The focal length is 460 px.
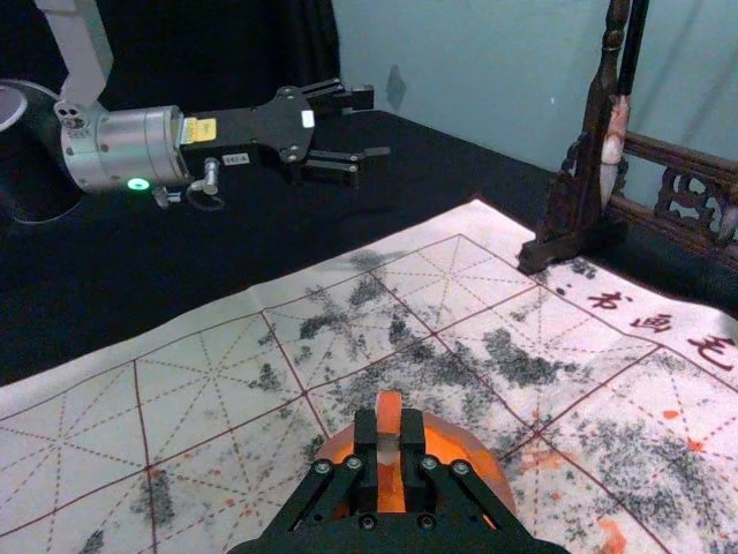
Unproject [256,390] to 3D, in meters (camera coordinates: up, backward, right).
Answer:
(-0.074, -0.297, -0.072)

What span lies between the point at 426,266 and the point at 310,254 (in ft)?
0.368

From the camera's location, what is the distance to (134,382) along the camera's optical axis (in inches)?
12.44

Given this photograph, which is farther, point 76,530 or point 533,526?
point 76,530

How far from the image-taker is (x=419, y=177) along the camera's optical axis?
1.785 feet

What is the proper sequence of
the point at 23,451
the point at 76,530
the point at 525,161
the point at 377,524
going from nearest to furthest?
1. the point at 377,524
2. the point at 76,530
3. the point at 23,451
4. the point at 525,161

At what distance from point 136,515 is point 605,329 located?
0.984 feet

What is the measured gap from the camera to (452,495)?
0.392ft

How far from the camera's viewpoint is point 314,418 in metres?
0.273

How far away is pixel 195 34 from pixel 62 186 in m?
0.602

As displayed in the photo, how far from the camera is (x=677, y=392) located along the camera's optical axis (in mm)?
241

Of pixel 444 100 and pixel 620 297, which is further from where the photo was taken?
pixel 444 100

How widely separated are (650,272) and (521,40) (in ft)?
0.993

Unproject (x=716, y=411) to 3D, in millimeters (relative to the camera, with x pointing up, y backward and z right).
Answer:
(-69, -231, 180)

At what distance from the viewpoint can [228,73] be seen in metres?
0.848

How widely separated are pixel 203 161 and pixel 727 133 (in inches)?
15.55

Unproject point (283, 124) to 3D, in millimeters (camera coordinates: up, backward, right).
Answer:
(110, -327, -60)

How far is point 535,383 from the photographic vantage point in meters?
0.272

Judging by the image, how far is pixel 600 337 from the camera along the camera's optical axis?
29.4 cm

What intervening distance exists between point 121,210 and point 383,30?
1.578ft

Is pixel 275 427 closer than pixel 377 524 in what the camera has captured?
No

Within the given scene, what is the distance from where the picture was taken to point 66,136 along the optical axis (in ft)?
0.986

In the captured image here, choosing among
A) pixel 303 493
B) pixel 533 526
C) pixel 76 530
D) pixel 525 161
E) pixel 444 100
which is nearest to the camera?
pixel 303 493
